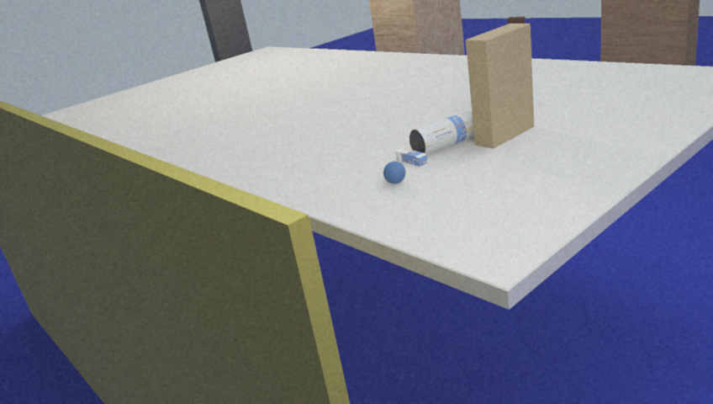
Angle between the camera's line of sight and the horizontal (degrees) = 24
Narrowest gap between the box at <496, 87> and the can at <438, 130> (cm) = 1.2
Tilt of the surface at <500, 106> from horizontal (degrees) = 90
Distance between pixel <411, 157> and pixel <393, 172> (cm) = 9.9
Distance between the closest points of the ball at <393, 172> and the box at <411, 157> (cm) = 5.4
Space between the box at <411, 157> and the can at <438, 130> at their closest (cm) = 1.1
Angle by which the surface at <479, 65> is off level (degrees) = 90
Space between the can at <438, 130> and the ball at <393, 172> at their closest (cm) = 9.0
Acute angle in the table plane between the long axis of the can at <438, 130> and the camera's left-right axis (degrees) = 29
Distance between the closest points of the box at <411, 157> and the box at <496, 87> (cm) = 11.2
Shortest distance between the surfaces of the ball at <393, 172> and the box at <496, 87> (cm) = 18.3
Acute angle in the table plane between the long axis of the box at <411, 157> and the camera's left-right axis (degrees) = 53
